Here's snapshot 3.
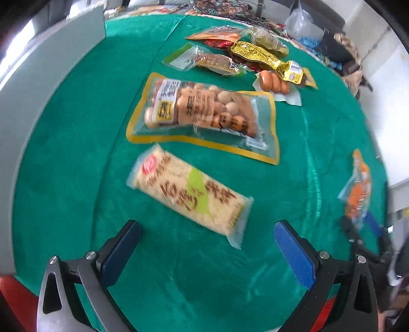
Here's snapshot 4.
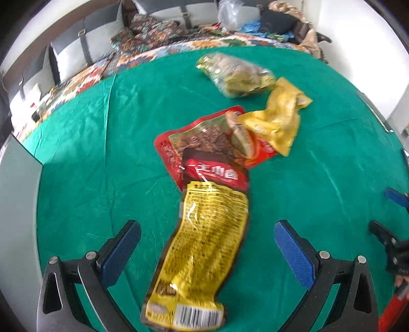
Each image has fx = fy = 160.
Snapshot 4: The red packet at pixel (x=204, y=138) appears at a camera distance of 16cm.
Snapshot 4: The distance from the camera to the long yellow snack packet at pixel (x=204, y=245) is 10cm.
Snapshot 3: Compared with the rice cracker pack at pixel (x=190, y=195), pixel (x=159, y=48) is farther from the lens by 8cm.
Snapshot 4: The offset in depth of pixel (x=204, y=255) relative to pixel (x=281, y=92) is -9cm.
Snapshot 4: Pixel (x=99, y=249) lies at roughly 12cm from the camera.
